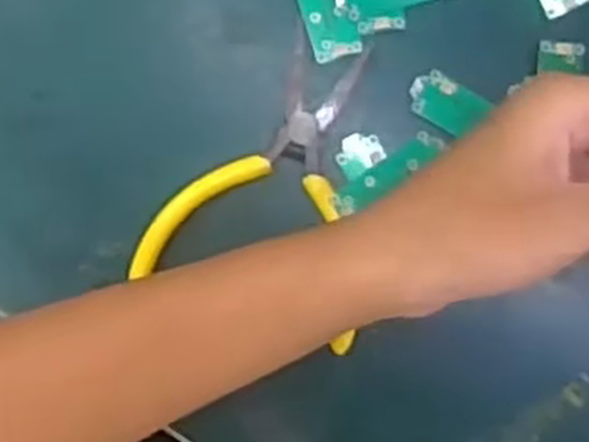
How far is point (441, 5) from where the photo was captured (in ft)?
1.31

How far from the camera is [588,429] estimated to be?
39.8 centimetres

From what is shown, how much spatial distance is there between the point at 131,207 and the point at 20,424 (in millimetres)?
94

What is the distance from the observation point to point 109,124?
0.41m

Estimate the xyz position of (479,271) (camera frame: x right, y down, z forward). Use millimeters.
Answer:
(58, 16, 310)

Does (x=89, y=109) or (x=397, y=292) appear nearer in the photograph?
(x=397, y=292)

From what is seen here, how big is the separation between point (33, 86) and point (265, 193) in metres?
0.10

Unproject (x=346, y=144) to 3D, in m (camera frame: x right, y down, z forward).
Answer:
(0.021, -0.030, 0.398)

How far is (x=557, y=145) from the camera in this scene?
0.31 metres

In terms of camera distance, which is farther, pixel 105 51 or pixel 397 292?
pixel 105 51

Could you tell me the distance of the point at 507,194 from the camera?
0.30 meters

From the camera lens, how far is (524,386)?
399 mm

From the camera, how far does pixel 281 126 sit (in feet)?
1.30

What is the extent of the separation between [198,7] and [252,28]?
0.02 metres

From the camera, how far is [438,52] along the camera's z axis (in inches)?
15.83

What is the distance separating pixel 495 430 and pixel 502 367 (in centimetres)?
2.6

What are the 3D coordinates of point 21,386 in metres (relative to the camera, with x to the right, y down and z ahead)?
(-0.095, 0.058, 0.360)

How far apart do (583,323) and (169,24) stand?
0.670 feet

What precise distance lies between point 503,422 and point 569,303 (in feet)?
0.18

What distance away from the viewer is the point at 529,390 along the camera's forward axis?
399 mm

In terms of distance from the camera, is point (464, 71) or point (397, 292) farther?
point (464, 71)
